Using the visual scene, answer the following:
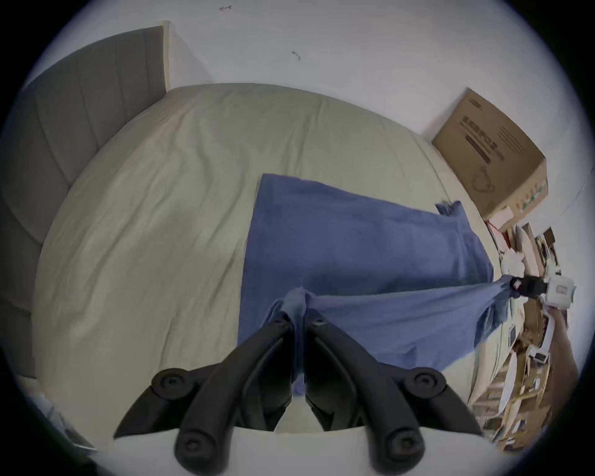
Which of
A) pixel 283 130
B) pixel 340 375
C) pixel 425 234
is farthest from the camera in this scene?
pixel 283 130

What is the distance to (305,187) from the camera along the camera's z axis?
277mm

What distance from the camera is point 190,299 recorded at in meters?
0.16

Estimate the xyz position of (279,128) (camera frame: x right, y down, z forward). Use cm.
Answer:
(-4.3, -26.2, 36.3)

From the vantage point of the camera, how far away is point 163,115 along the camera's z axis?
1.100ft

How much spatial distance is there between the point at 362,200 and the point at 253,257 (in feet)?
0.69

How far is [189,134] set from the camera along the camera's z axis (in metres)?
0.30

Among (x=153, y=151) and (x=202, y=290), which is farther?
(x=153, y=151)

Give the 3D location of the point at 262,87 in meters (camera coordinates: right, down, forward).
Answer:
(-0.145, -0.629, 0.544)

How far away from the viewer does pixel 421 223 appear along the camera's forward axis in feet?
1.03

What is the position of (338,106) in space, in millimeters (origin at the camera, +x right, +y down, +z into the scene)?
(166, -540, 573)

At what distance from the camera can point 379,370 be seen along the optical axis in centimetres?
4.9

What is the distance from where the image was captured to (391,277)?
9.09 inches

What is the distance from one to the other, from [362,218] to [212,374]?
0.28 m

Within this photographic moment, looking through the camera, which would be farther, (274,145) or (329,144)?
(329,144)

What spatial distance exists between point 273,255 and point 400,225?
0.24 meters

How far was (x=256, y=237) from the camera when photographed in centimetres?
21.5

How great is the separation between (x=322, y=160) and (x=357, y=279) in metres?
0.24

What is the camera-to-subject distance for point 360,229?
0.26 m

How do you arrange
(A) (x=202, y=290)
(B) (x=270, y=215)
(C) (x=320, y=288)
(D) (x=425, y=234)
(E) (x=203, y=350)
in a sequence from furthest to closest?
(D) (x=425, y=234) > (B) (x=270, y=215) > (C) (x=320, y=288) > (A) (x=202, y=290) > (E) (x=203, y=350)

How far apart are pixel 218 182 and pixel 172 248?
0.12m

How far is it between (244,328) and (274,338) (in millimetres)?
105

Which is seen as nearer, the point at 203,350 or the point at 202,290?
the point at 203,350
